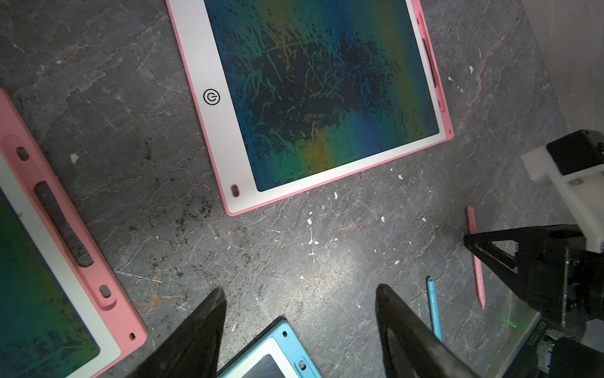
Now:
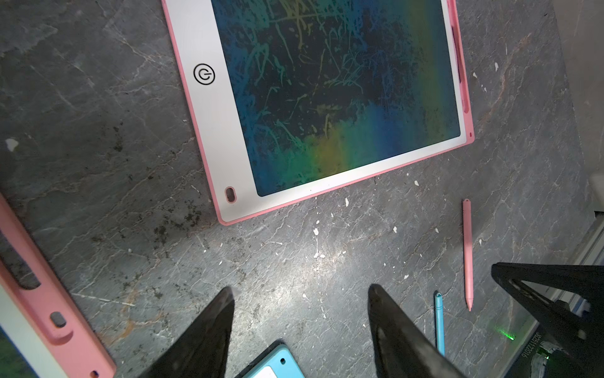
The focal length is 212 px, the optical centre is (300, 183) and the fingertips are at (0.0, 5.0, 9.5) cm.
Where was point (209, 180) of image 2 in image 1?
[218, 179]
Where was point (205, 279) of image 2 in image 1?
[217, 261]
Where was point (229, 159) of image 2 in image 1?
[233, 162]
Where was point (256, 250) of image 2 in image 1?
[258, 237]
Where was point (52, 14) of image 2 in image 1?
[101, 63]
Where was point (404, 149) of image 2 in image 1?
[385, 147]
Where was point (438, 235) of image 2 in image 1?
[426, 224]
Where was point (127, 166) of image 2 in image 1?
[154, 170]
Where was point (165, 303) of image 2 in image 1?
[185, 281]
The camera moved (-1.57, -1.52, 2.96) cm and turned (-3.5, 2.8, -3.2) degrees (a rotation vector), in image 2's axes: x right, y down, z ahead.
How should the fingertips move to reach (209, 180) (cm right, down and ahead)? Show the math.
Match in image 1: (218, 179)
Lens distortion: small
Without the rotation = (218, 179) rotated by (3.5, -2.8, 3.2) degrees = (206, 161)
Shift in y = 161 - 180 = -19 px
Pixels from centre = 161 - 183 = -22 px
Depth = (focal length * move down - pixels from centre * move ahead) / shift = (212 * (-1.52) - (-22) * 2.96) / (-19) = (-322.24 - (-65.12)) / (-19) = -257.12 / (-19) = 13.5 cm
Right of the camera = (x - centre x) * depth / focal length = (209 - 300) * 13.5 / 212 = -5.8 cm
Down from the camera = (y - centre y) * depth / focal length = (180 - 183) * 13.5 / 212 = -0.2 cm
Offset = (right, down, depth) - fingertips = (-5.8, -0.2, 13.5) - (0.0, 5.0, 9.5) = (-5.8, -5.2, 4.0) cm
Between the fingers? no
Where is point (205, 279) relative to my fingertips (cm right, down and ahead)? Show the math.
Match in image 1: (217, 261)
Lens distortion: small
Without the rotation = (217, 261) rotated by (3.5, -2.8, 3.2) degrees = (203, 243)
Shift in y = 243 - 279 = -36 px
Pixels from centre = 243 - 183 = 60 px
Depth = (focal length * move down - pixels from centre * move ahead) / shift = (212 * (-1.52) - 60 * 2.96) / (-36) = (-322.24 - 177.6) / (-36) = -499.84 / (-36) = 13.9 cm
Right of the camera ≈ -6.3 cm
Down from the camera ≈ 5.9 cm
Offset = (right, down, depth) - fingertips = (-6.3, 5.9, 13.9) - (0.0, 5.0, 9.5) = (-6.3, 0.9, 4.4) cm
Between the fingers? no
